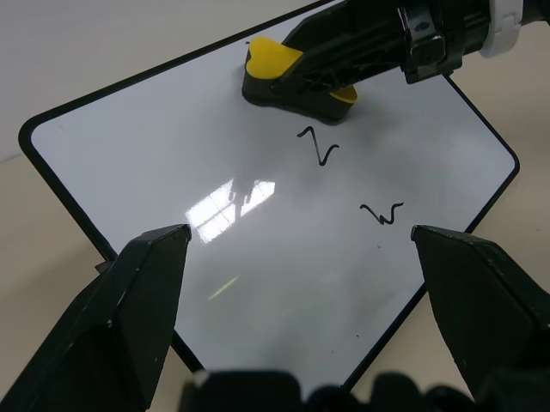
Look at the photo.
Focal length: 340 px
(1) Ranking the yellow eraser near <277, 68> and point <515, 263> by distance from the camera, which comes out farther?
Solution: yellow eraser near <277, 68>
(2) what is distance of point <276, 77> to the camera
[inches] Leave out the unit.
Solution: 7.3
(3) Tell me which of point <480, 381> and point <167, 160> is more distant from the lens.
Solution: point <167, 160>
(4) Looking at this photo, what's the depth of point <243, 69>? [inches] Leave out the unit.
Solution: 8.0
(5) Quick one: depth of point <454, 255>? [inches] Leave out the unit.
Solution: 3.3
